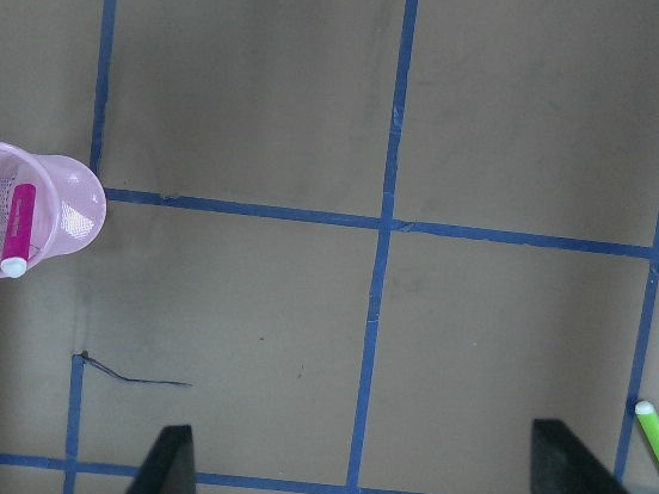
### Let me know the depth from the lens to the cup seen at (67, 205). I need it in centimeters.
37.9

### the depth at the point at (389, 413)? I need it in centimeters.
49.3

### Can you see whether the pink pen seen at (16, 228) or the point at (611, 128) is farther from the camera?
point at (611, 128)

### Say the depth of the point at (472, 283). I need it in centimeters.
48.3

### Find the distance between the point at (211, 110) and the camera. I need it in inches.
18.0

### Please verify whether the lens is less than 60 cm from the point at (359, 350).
Yes.

